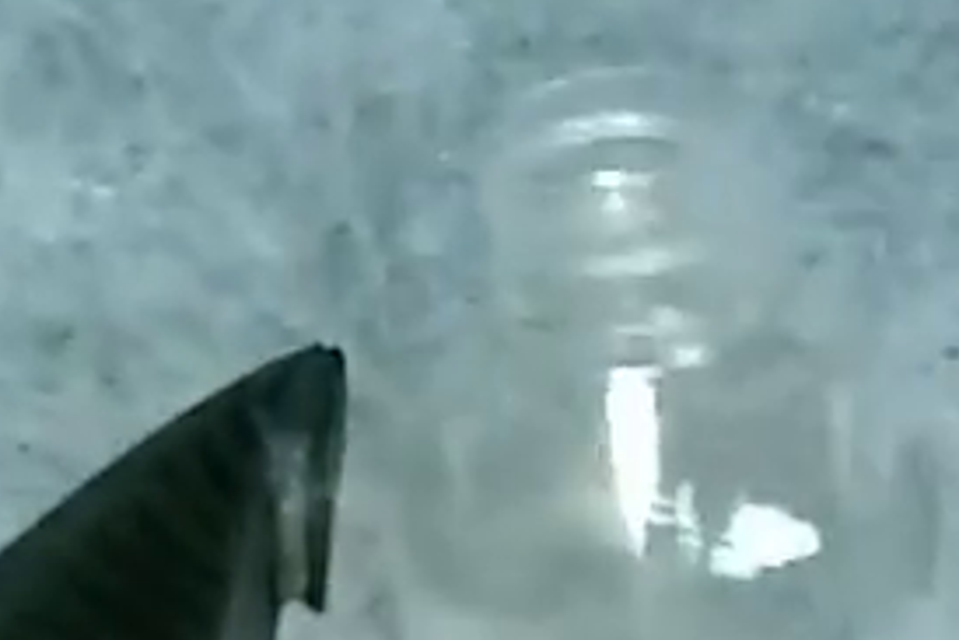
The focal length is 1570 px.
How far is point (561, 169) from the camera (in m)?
0.128
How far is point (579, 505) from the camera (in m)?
0.133
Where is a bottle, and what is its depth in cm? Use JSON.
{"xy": [663, 543], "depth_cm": 13.4}
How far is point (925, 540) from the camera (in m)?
0.135
